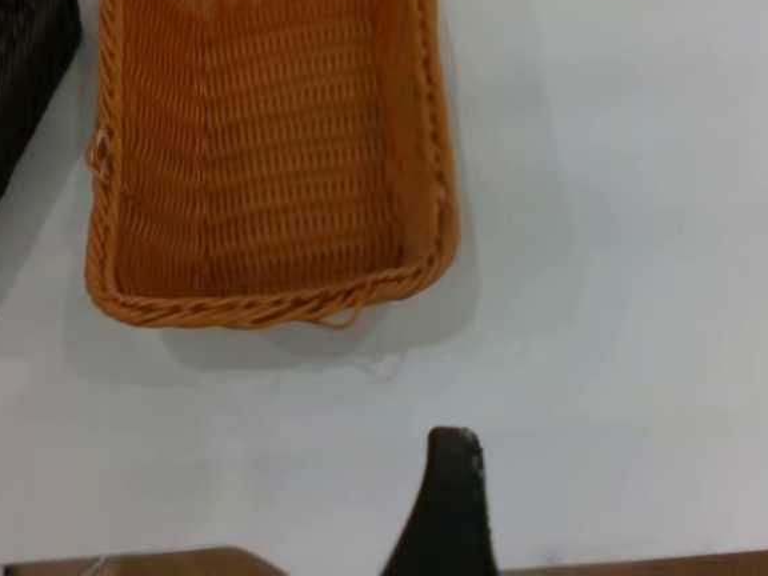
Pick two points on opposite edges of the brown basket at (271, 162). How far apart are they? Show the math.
Actual size ≈ 19.6 cm
Edge pixels: (96, 131), (447, 131)
Apparent size = 447 - 96 = 351 px
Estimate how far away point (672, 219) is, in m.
0.474
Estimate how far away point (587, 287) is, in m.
0.468
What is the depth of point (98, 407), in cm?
49.1
